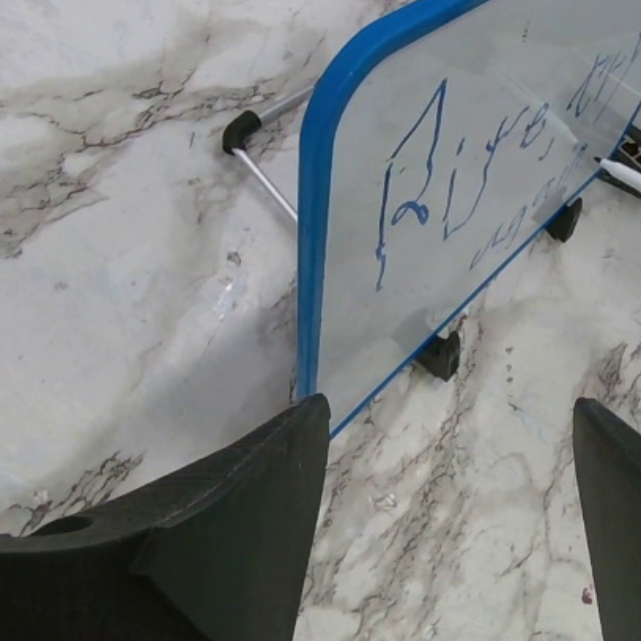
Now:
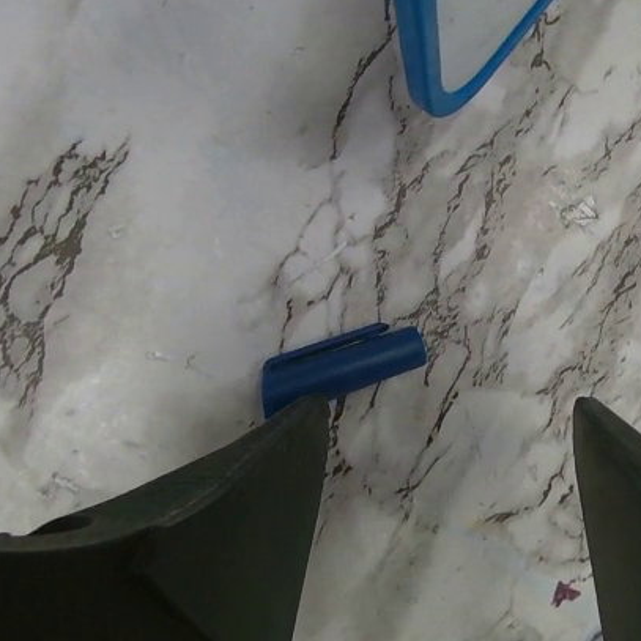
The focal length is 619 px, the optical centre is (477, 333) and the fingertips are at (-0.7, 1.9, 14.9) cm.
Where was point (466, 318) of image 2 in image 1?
[314, 561]
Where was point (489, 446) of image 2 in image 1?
out of view
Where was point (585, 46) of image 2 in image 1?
[394, 414]
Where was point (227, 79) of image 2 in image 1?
[203, 424]
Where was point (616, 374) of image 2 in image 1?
[402, 601]
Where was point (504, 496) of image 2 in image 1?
out of view
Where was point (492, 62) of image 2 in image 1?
[345, 420]
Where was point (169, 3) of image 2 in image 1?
[180, 387]
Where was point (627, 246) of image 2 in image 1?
[412, 523]
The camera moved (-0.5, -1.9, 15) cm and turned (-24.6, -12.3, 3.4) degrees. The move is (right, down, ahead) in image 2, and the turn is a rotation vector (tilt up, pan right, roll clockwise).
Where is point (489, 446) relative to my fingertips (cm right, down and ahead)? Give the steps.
Match in image 1: out of view, so can't triangulate
Estimated depth: about 17.6 cm
Right of the camera = (x - centre x) * depth / focal length = (489 - 477) * 17.6 / 619 = 0.3 cm
Down from the camera = (y - centre y) * depth / focal length = (446 - 333) * 17.6 / 619 = 3.2 cm
Offset = (right, down, depth) - fingertips = (0.3, 3.2, 17.6) - (-0.7, 1.9, 14.9) = (1.0, 1.3, 2.7) cm
Between the fingers? no
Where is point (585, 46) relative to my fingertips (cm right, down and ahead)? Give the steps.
Match in image 1: (394, 414)
Lens distortion: small
With the camera's turn undone = (394, 414) rotated by (24.6, 12.3, -3.4) degrees = (526, 142)
Shift in y = 142 - 46 = 96 px
Pixels from centre = 142 - 333 = -191 px
Depth = (focal length * move down - pixels from centre * move ahead) / shift = (619 * (-1.9) - (-191) * 15) / 96 = (-1176.1 - (-2865)) / 96 = 1688.9 / 96 = 17.6 cm
Right of the camera = (x - centre x) * depth / focal length = (585 - 477) * 17.6 / 619 = 3.1 cm
Down from the camera = (y - centre y) * depth / focal length = (46 - 333) * 17.6 / 619 = -8.2 cm
Offset = (right, down, depth) - fingertips = (3.1, -8.2, 17.6) - (-0.7, 1.9, 14.9) = (3.8, -10.1, 2.7) cm
Between the fingers? no
